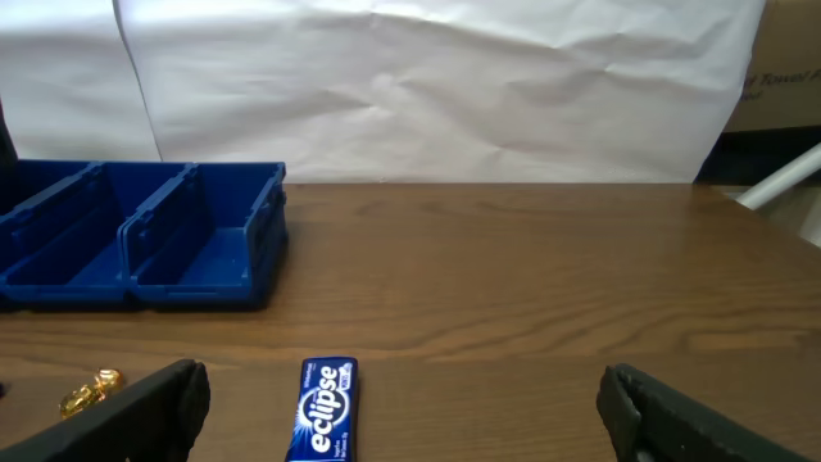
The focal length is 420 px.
If this image had been mistakenly mirrored left-to-right, on which side of the blue pack at (326,408) would the gold candy at (109,380) appear, right or left?
Answer: right
If the hand sits mid-frame, which side of it, right or left, has more room to spare because of the gold candy at (109,380)?
Answer: right
